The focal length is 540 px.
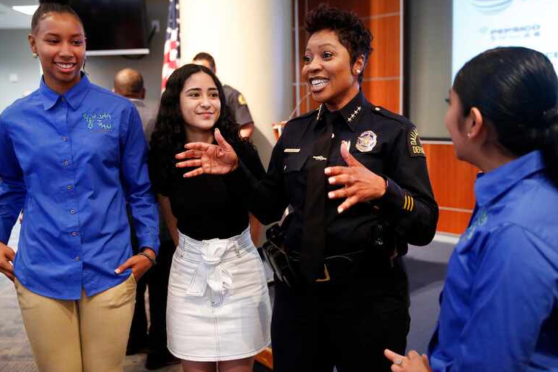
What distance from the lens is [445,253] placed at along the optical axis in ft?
14.3

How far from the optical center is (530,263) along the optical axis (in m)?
0.83

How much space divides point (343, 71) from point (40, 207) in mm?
999

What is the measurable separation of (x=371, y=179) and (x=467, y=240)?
1.16 ft

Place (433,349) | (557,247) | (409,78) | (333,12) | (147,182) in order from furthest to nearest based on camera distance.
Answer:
(409,78)
(147,182)
(333,12)
(433,349)
(557,247)

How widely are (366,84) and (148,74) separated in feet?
9.30

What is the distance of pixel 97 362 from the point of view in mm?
1662

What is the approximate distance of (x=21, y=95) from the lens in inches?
402

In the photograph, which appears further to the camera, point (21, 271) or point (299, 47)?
point (299, 47)

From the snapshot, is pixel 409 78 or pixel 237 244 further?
pixel 409 78

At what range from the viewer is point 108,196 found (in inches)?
65.6

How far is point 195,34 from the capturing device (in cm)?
346

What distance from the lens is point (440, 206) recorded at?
4992 millimetres

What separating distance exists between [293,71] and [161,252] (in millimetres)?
3877

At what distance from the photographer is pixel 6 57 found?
10.2 meters

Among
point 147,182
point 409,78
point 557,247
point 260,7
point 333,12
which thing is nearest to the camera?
point 557,247

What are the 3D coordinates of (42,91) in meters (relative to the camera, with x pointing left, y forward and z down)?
(0.74, 1.67, -0.30)

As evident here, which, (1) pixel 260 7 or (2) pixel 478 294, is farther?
(1) pixel 260 7

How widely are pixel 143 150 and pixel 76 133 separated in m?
0.24

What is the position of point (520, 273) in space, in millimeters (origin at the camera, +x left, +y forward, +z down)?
(-375, 833, 136)

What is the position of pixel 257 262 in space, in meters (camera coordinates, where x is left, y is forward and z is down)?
(0.08, 1.92, 0.28)

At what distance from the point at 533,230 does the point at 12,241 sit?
19.7ft

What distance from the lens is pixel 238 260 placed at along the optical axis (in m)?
1.87
